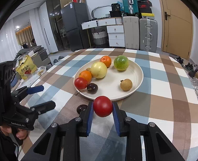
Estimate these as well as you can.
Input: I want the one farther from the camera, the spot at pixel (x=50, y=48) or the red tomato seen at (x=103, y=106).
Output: The spot at pixel (x=50, y=48)
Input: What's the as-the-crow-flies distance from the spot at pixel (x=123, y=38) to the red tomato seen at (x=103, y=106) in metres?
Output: Approx. 1.92 meters
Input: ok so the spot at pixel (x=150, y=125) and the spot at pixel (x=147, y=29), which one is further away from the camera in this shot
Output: The spot at pixel (x=147, y=29)
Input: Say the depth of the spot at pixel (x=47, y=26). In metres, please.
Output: Approx. 2.39 meters
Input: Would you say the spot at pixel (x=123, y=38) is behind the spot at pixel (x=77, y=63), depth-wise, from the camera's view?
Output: Yes
